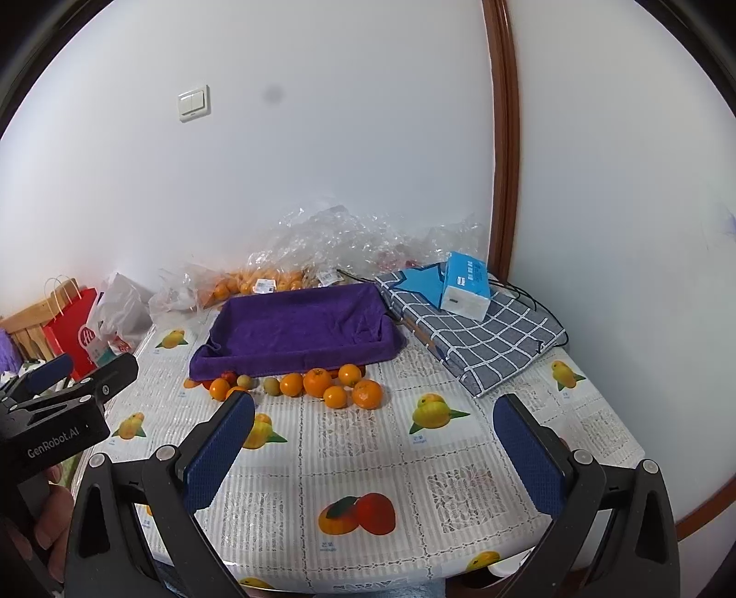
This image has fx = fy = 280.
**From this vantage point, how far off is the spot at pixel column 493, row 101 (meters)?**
0.562 meters

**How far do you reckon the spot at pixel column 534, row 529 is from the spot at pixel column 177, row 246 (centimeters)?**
95.8 centimeters

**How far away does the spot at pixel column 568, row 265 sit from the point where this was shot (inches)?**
20.8 inches

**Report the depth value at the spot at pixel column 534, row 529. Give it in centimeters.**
20.5 centimeters

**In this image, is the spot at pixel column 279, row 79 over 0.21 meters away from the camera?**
yes

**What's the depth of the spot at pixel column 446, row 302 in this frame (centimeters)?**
51.6 centimeters

